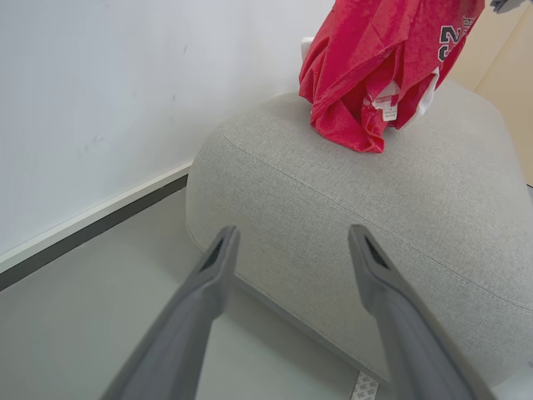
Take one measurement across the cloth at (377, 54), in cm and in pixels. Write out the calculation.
True span ≈ 16.8 cm
Edges: (323, 23), (436, 87)
Span in pixels = sqrt((436 - 323)^2 + (87 - 23)^2) = 130 px
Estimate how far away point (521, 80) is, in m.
1.103
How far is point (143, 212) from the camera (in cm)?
66.6
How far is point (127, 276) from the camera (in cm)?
54.0
